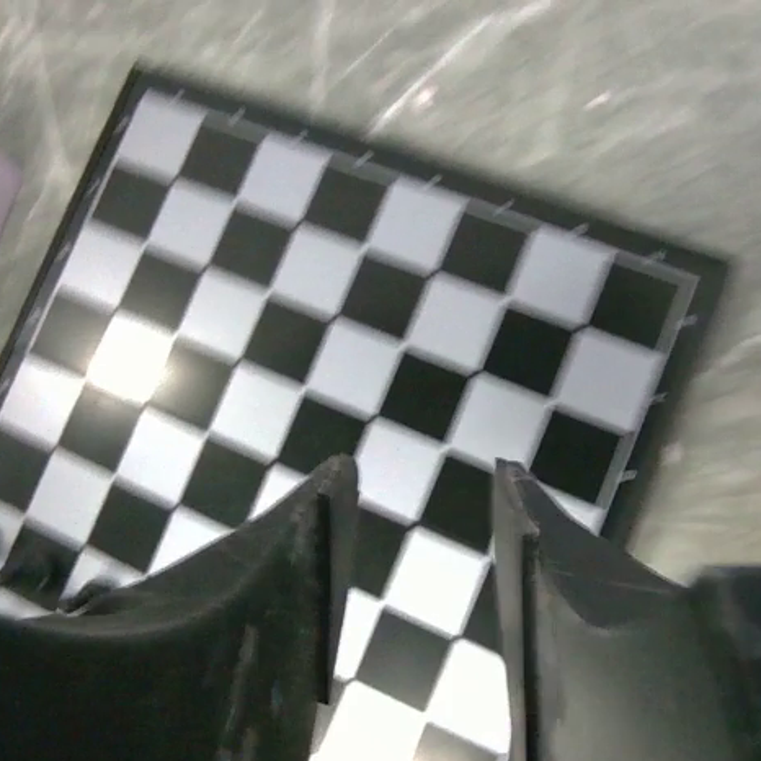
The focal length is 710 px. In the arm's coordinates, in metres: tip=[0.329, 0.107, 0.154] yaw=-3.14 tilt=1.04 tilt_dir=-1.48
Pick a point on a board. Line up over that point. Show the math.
Board: pixel (311, 301)
Spot straight below the gripper: (488, 490)
Gap right in the image ~ -0.073 m
Gap up in the image ~ 0.077 m
Image right, in the arm's axes = (cos(yaw), sin(yaw)) = (cos(-3.14), sin(-3.14)) = (-1.000, -0.002)
Image up, in the arm's axes = (-sin(yaw), cos(yaw)) = (0.002, -1.000)
Move = gap right * image right + gap up * image up = -0.073 * (-1.000, -0.002) + 0.077 * (0.002, -1.000) = (0.073, -0.077) m
Target = tip + move = (0.329, 0.107) + (0.073, -0.077) = (0.402, 0.030) m
Distance to move = sqrt(0.073**2 + (-0.077)**2) = 0.106 m
Already lined up (within 0.02 m)? 0.106 >= 0.02, so no
